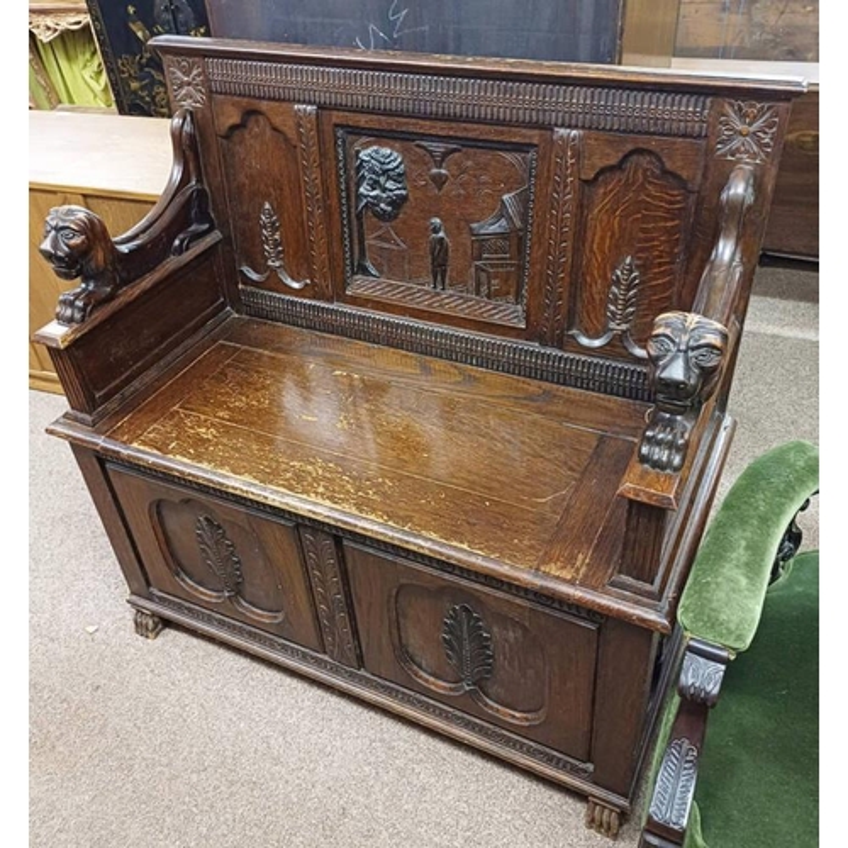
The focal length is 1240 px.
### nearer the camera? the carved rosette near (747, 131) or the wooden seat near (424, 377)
the carved rosette

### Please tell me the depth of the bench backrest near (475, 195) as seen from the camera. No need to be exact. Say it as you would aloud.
one hundred ninety-three centimetres

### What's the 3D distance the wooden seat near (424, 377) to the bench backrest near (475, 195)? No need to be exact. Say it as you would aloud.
thirty-two centimetres

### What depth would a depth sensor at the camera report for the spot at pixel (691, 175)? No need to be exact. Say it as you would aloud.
one hundred seventy-eight centimetres

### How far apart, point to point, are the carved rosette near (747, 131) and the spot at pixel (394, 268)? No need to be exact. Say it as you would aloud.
sixty-two centimetres

